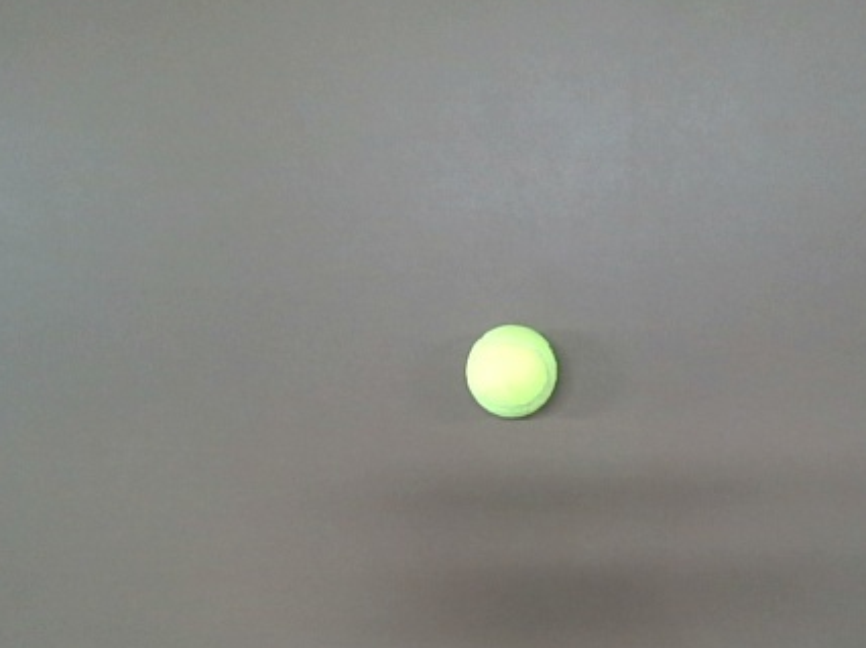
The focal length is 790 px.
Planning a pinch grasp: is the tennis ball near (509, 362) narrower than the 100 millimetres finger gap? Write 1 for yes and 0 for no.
1
